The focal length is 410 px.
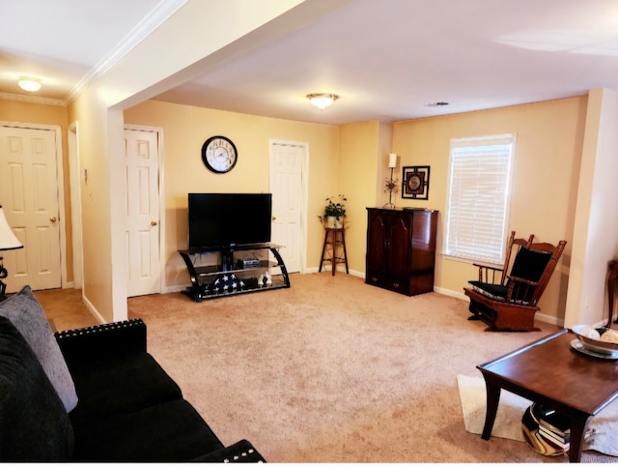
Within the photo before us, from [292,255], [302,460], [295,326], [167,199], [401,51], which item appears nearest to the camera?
[302,460]

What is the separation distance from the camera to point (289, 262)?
6453mm

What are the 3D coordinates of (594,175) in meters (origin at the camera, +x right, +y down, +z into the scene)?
(2.69, -0.55, 3.85)

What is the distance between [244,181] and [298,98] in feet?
5.57

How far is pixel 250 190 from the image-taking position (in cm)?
586

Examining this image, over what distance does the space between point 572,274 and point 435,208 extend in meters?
1.97

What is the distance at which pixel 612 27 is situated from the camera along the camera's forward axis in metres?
2.39

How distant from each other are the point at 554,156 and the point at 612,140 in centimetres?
52

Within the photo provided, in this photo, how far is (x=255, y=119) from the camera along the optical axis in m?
5.80

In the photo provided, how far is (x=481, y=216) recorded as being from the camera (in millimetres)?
5098

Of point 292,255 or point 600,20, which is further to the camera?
point 292,255

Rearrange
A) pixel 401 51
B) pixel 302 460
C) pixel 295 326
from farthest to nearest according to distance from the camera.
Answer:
1. pixel 295 326
2. pixel 401 51
3. pixel 302 460

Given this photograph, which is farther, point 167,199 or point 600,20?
point 167,199

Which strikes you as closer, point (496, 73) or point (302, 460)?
point (302, 460)

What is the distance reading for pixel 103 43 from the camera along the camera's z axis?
117 inches

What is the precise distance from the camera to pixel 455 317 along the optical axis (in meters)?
4.58

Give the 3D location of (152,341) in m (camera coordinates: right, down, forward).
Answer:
(-1.41, 0.97, 3.66)

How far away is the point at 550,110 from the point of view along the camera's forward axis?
14.4 ft

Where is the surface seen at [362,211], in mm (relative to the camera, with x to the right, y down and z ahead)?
(836, -346, 6359)

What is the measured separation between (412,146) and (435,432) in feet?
14.1

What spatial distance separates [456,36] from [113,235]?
314 cm

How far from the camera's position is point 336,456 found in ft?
7.19

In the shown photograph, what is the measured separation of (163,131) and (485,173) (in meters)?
4.01
